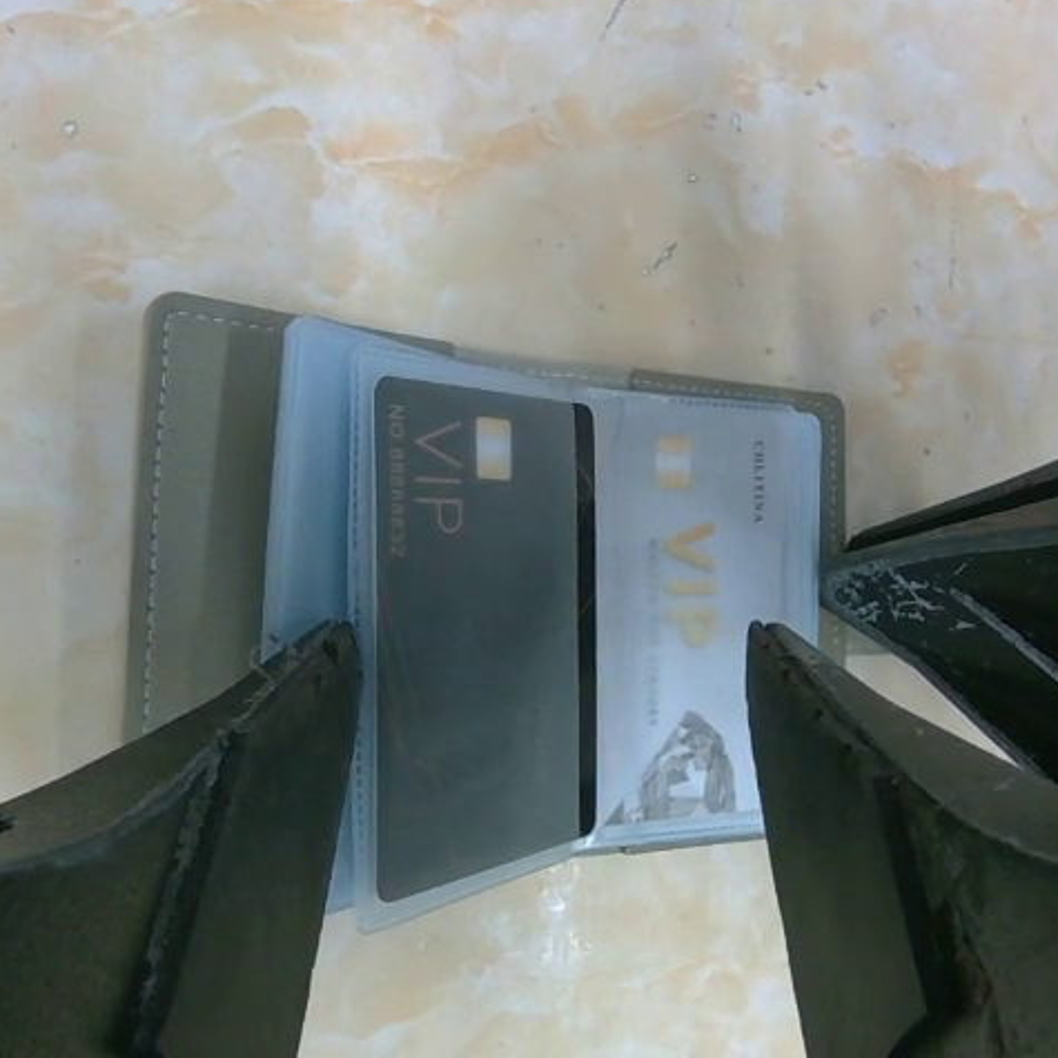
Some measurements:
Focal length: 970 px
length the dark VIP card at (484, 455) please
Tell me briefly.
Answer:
Roughly 8.3 cm at its longest.
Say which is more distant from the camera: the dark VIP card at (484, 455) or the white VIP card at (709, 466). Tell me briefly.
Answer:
The white VIP card, by depth.
